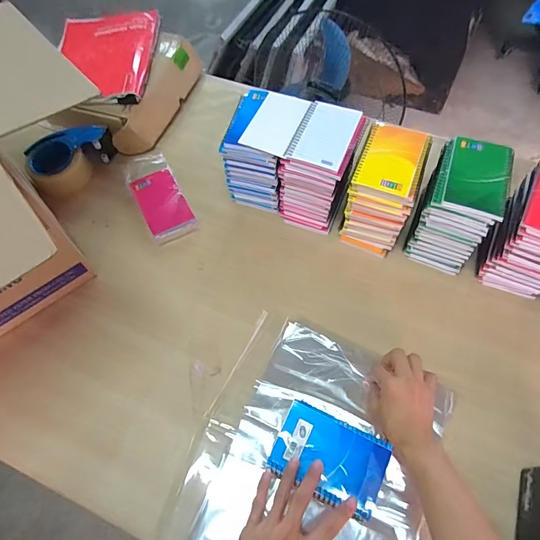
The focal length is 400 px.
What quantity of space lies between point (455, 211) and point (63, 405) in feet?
2.137

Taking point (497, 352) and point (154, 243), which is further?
point (154, 243)

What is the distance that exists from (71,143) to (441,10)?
208.5 centimetres

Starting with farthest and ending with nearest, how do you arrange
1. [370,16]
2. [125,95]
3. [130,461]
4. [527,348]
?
[370,16]
[125,95]
[527,348]
[130,461]

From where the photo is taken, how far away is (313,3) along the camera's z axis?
2.227 metres

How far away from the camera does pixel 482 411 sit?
0.575 m

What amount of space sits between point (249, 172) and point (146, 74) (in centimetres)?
38.8

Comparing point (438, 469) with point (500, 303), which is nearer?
point (438, 469)

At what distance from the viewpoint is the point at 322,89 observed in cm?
107.6

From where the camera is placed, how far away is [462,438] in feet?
1.851

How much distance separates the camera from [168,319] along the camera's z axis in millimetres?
650

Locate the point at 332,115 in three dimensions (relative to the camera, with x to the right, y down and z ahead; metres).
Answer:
(0.105, -0.259, 0.666)

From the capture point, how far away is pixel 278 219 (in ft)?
2.452

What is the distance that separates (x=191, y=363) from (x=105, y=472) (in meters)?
0.184

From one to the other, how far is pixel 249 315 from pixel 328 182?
0.815 feet

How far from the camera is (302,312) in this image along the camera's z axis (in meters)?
0.658

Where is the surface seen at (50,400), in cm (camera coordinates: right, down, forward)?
(-33.3, 19.8, 60.2)

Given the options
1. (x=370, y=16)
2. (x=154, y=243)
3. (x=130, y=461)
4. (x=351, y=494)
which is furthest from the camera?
(x=370, y=16)

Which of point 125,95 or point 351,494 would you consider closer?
point 351,494

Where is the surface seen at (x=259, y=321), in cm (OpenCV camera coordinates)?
(-1.7, 8.2, 63.3)

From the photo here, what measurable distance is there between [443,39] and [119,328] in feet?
7.554

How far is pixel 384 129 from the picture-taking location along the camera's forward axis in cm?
64.6

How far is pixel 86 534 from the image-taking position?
4.599 feet
